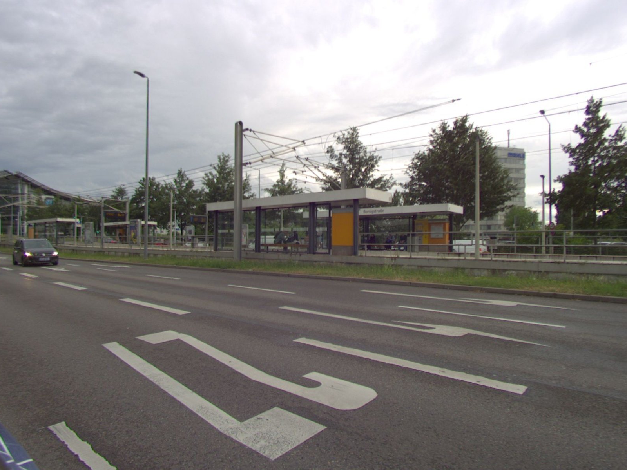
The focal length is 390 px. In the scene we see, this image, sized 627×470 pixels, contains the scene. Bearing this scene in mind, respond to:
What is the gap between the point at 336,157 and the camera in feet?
148

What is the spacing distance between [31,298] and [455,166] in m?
31.7

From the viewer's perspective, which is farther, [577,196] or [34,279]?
[577,196]

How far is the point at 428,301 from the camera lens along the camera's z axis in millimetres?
8853

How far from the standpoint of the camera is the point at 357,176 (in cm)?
4322

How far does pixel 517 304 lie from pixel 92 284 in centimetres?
1304

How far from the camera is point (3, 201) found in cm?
5149

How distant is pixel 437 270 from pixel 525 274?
8.21 ft

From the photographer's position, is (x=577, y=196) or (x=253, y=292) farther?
(x=577, y=196)

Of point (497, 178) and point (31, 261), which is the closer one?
point (31, 261)

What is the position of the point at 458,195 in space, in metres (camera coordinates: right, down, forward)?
(12.85, -3.45, 35.00)

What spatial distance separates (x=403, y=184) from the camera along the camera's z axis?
125 ft

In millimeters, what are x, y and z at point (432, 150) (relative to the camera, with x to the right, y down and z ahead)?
(11691, -8135, 38854)

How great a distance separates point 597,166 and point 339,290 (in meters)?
29.9

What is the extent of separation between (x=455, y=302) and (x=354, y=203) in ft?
31.3

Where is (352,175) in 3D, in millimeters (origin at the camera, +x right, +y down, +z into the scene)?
(4231, -6318, 42531)

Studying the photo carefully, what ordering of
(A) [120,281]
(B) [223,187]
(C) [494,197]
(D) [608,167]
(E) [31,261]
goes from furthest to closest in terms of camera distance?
(B) [223,187], (C) [494,197], (D) [608,167], (E) [31,261], (A) [120,281]

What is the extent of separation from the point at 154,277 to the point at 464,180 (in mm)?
29158

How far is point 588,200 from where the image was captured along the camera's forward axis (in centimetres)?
2990

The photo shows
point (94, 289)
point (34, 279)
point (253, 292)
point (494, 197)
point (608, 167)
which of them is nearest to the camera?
point (253, 292)

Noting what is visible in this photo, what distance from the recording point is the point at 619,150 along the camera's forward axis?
30028mm

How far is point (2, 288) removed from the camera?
12503mm

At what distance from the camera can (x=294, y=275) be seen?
14.7 metres
